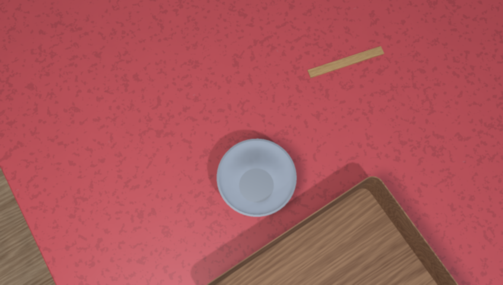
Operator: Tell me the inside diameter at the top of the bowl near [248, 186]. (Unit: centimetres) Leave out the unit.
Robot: 11.9
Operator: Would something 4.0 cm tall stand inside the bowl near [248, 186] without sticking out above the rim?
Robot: Yep.
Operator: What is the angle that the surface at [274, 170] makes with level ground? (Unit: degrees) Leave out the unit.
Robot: 56
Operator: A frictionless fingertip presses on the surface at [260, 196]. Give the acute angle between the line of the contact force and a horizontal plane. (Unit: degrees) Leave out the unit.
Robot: 90
